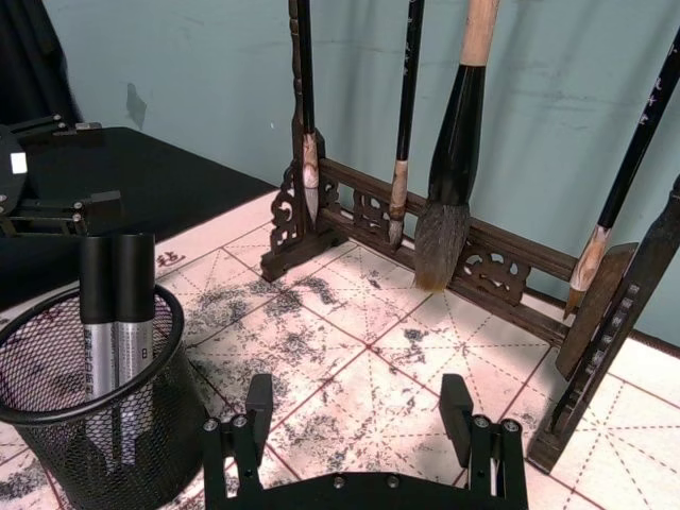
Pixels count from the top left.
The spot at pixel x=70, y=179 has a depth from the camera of 57 centimeters.
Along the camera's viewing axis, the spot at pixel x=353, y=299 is 36 centimeters out.
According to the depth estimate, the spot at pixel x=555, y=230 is 35 centimeters from the camera.
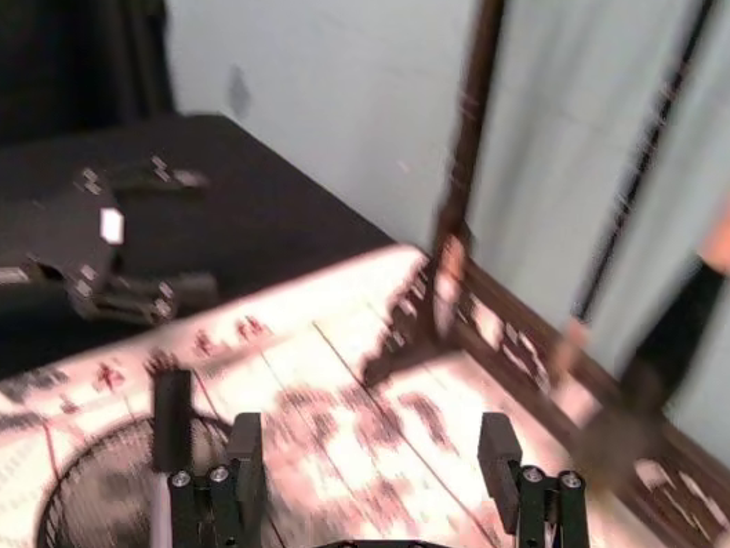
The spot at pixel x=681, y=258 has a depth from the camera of 34 centimeters.
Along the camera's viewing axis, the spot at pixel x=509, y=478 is 14 centimeters out.
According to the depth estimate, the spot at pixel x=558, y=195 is 40 centimeters from the camera.
